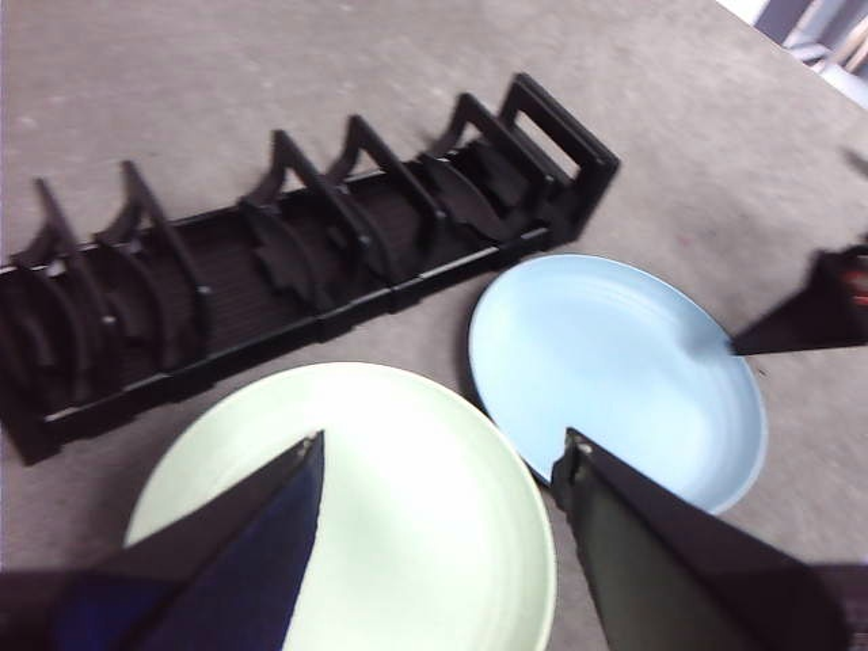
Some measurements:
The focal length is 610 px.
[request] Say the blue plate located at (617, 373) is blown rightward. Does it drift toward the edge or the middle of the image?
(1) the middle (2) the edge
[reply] (2) the edge
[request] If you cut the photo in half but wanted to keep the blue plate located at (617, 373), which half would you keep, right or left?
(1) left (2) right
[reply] (2) right
